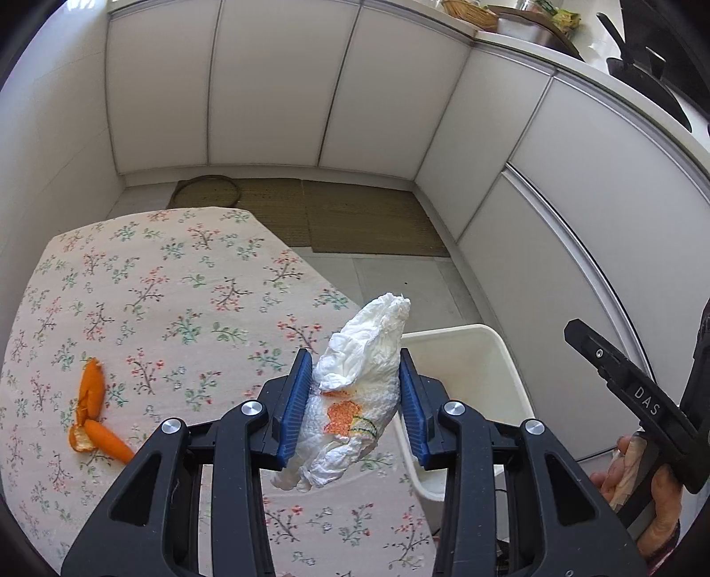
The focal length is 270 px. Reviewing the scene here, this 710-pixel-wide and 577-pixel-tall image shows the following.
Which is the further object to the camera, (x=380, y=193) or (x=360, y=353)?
(x=380, y=193)

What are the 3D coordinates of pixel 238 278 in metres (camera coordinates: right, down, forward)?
(-0.157, -0.017, 0.349)

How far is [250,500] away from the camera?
0.135 ft

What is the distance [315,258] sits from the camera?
0.765 meters

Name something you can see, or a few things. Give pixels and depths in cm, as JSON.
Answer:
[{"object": "white bin", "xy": [493, 355], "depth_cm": 39.8}, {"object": "floral tablecloth", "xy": [178, 301], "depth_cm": 29.5}]

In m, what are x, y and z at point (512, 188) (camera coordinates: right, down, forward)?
(0.408, -0.263, 0.589)

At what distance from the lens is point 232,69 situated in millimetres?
548

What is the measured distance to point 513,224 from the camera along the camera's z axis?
1.971 ft

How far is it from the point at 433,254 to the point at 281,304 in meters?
0.689

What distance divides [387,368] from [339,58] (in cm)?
88.2

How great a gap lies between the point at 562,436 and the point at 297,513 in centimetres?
58.7

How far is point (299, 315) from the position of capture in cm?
33.9

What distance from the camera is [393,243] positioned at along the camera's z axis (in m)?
0.890

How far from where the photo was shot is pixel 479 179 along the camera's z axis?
702mm

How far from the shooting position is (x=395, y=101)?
0.757 meters

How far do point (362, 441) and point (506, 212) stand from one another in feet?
2.333

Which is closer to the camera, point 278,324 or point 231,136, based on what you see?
point 278,324
